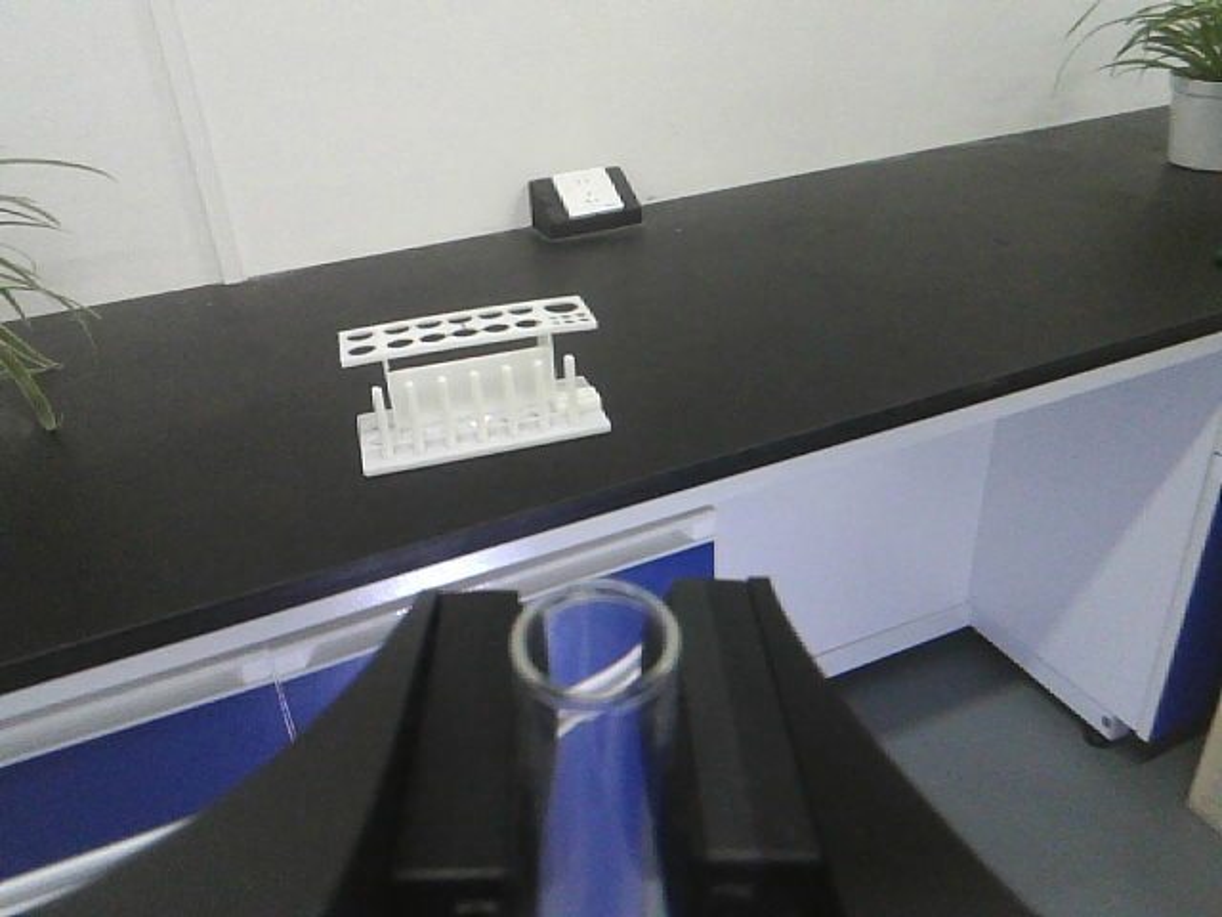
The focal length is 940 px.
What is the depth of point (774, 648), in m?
0.102
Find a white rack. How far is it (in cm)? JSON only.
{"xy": [489, 402], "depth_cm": 83.7}
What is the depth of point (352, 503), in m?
0.755
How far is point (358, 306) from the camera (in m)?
1.144
